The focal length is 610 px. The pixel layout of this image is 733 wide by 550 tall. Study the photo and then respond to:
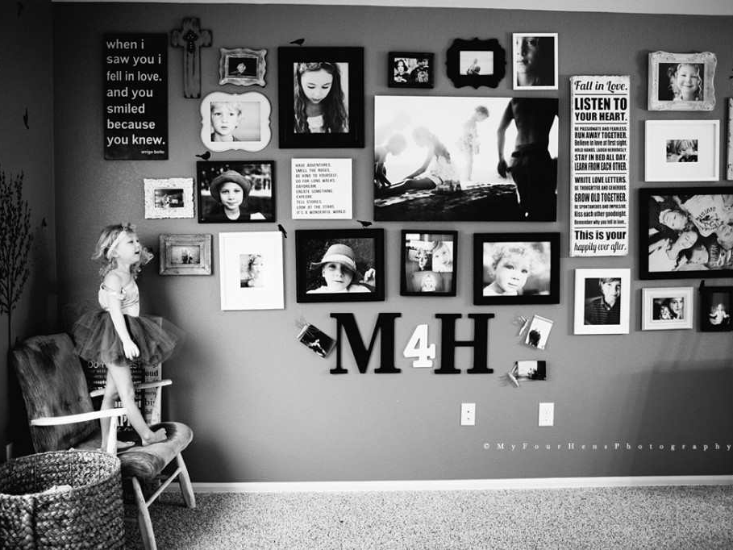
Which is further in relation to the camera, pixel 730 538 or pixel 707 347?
pixel 707 347

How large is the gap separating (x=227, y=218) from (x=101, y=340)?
794 mm

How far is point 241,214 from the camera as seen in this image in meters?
2.91

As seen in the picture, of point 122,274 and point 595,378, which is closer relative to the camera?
point 122,274

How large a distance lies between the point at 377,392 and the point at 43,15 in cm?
234

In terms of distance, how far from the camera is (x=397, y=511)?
282 cm

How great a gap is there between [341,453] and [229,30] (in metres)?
2.12

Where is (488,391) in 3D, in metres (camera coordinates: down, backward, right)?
(0.58, -3.05, 0.60)

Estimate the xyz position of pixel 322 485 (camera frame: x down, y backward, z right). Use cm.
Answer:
(104, -303, -22)

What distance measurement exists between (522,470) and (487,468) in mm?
176

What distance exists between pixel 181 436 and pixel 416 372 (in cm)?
114

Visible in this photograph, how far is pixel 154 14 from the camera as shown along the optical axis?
2.85 m

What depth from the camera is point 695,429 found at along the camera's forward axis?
3.14 m

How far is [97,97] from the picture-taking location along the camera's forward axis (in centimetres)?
286

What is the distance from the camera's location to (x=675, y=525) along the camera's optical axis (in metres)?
2.74

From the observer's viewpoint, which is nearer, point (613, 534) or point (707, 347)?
point (613, 534)

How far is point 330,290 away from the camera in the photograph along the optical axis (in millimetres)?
2965

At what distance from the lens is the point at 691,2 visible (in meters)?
2.97

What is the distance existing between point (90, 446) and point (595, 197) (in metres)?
2.58

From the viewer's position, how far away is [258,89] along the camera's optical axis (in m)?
2.90

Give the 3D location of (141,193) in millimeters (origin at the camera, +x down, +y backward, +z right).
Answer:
(-392, -2898, -1078)
